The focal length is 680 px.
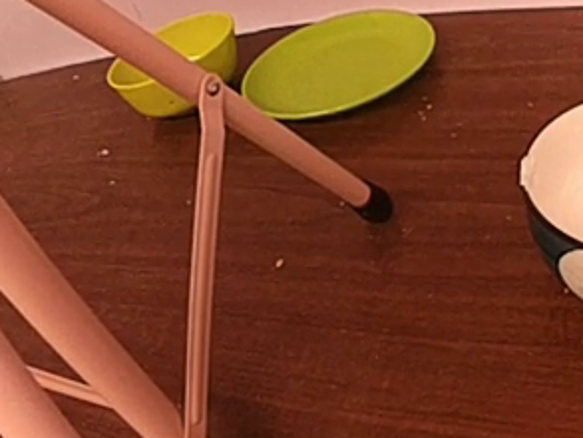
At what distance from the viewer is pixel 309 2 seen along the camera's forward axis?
619 mm

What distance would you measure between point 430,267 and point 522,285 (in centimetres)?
5.0

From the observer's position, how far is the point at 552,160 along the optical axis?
28.7 cm

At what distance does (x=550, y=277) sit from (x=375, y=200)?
0.104 meters

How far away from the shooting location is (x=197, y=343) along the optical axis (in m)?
0.262

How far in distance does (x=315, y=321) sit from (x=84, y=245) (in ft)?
0.689

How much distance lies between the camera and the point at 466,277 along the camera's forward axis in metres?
0.326

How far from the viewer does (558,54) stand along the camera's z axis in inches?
17.52

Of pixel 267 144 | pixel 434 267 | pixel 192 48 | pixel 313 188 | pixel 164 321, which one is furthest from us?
pixel 192 48

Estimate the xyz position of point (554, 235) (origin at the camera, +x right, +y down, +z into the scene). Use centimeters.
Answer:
(10.1, 0.6, 24.6)

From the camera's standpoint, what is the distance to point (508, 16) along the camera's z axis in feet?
1.656

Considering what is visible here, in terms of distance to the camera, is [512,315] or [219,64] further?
[219,64]

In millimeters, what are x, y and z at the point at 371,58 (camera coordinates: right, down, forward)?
(58, -123, 508)

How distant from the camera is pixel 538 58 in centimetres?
44.9

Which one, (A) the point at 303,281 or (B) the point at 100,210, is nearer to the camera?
(A) the point at 303,281

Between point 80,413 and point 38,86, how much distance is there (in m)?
0.521

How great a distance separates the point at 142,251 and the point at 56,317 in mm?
226

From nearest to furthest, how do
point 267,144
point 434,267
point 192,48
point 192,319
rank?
point 192,319 < point 267,144 < point 434,267 < point 192,48

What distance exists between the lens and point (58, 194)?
54.5 cm

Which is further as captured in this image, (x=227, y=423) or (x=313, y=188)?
(x=313, y=188)

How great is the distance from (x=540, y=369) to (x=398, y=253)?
106 mm

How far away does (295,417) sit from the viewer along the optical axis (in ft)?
0.986

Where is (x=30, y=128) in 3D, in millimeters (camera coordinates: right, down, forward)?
(-276, -98, 676)
